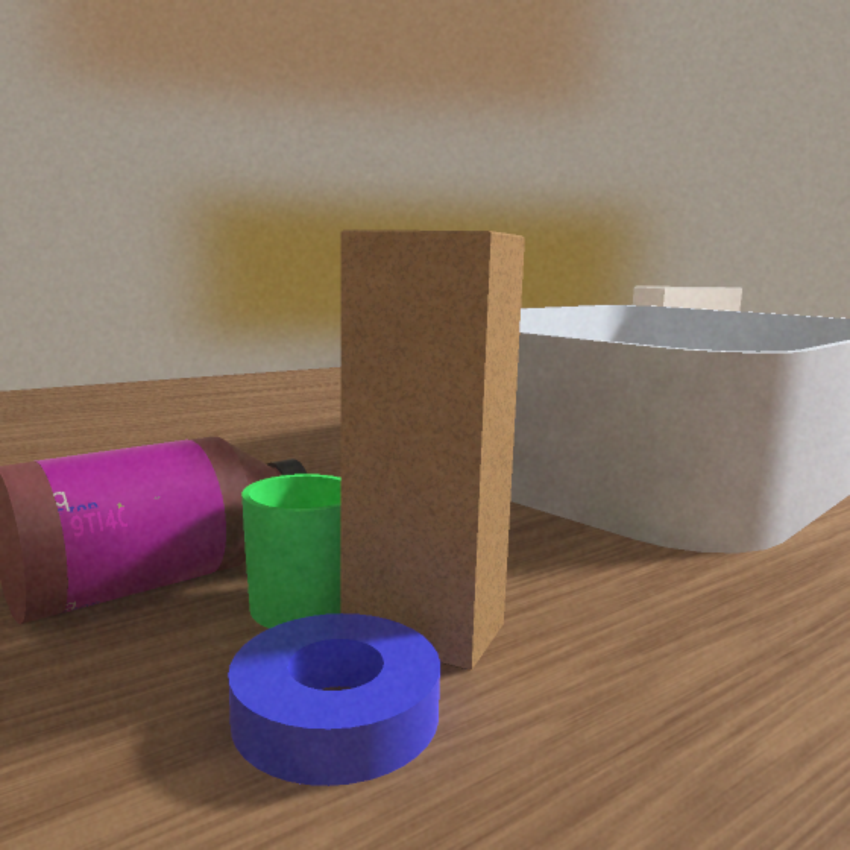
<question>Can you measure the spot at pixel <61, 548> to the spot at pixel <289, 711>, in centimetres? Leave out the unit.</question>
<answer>12.6</answer>
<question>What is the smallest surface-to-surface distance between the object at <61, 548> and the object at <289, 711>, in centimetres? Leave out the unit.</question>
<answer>7.2</answer>
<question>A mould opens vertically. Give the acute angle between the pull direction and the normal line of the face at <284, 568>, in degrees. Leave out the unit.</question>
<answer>88</answer>
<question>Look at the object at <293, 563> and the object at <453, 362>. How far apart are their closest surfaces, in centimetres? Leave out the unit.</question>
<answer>0.4</answer>
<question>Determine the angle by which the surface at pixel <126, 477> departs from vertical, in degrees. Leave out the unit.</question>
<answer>54</answer>
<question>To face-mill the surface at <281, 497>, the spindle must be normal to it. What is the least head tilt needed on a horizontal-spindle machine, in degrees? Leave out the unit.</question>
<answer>1</answer>
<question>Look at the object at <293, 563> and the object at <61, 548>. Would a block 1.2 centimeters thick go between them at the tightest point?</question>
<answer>no</answer>
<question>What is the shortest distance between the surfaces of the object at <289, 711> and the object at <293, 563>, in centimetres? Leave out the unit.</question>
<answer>2.2</answer>
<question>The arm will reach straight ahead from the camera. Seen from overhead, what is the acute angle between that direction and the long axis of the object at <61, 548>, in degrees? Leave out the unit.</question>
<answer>49</answer>
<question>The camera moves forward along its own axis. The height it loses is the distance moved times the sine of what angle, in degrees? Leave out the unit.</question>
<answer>13</answer>
